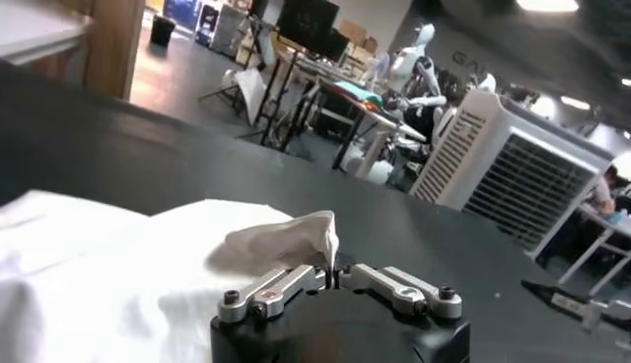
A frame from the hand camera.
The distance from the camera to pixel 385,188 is 767 mm.
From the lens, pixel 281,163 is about 627 mm away.
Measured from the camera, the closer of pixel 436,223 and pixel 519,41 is pixel 436,223.
